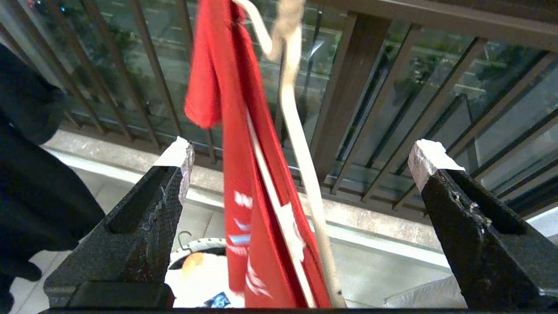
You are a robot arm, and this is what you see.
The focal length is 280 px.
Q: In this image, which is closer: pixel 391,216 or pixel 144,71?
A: Pixel 144,71 is closest.
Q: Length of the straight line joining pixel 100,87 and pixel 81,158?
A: Roughly 469mm.
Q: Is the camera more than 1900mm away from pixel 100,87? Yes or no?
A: No.
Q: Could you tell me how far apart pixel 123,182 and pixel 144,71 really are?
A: About 803mm.
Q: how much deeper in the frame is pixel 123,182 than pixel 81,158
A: Depth difference is 191mm.
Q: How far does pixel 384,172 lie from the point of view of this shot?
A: Depth: 1001mm.
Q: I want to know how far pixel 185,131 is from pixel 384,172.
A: Around 772mm, point to point.
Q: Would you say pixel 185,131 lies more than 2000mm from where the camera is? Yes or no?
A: No.
